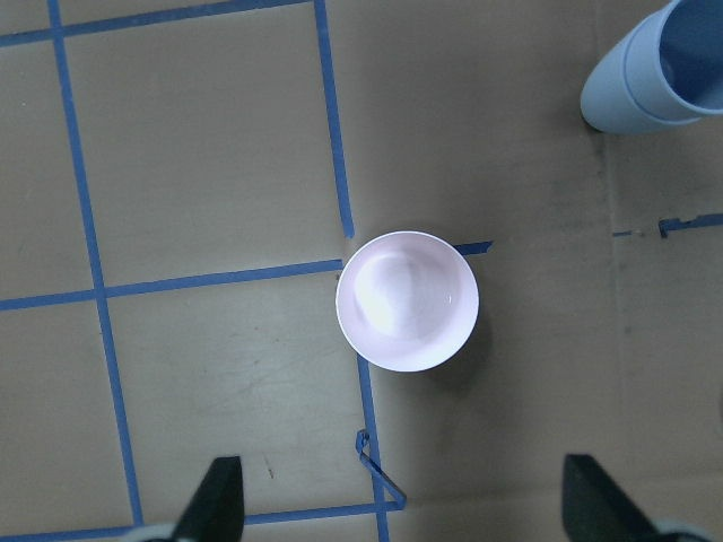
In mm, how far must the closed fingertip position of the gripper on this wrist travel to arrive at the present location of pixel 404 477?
366

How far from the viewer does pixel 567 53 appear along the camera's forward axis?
454mm

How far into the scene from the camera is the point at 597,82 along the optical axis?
40.8 centimetres

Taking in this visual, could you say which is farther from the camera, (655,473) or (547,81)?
(655,473)

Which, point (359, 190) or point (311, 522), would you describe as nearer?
point (359, 190)

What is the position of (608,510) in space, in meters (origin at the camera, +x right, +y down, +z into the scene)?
(0.055, 0.055, 0.118)

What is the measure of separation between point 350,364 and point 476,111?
0.840 ft

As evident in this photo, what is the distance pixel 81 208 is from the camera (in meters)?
0.483

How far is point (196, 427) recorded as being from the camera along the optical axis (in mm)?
501

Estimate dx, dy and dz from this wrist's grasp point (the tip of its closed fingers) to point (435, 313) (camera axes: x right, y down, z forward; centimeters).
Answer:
(5.1, -1.9, 31.4)

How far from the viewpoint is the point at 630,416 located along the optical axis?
484 millimetres

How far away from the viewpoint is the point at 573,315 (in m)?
0.477

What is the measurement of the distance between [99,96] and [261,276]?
8.59 inches

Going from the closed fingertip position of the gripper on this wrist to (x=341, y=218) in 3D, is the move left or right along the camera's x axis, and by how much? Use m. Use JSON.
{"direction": "left", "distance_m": 0.034}

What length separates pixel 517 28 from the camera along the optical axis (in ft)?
1.489

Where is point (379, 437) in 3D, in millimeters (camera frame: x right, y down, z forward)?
(12, 159, 495)

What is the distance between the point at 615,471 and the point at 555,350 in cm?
13.1

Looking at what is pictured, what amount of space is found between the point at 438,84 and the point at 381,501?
39.2 cm

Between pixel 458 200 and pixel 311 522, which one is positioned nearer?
pixel 458 200

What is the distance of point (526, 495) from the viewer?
49.6 centimetres

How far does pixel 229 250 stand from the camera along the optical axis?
483 mm

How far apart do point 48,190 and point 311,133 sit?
25.0 cm

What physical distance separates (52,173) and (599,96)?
1.573 ft

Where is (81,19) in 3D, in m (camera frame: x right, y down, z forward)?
(-0.256, -0.225, 0.467)

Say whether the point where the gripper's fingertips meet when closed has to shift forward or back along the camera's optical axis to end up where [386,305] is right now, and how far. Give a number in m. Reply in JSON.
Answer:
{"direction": "forward", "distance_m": 0.320}
